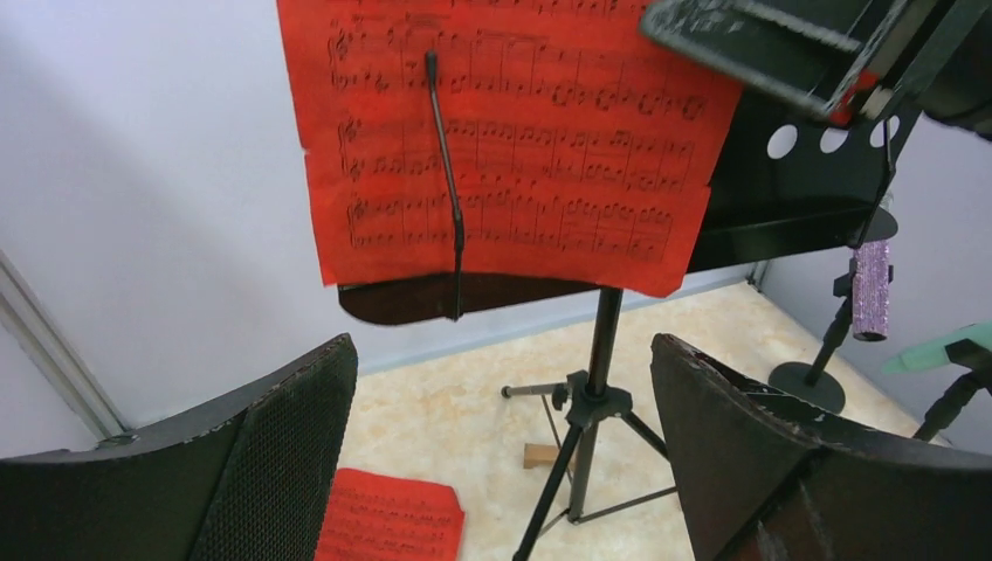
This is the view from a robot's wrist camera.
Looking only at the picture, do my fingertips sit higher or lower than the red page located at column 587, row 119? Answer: lower
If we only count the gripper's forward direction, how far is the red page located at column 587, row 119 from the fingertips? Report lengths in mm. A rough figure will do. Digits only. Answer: 133
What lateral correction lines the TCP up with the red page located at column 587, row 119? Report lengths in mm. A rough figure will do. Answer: 40 right
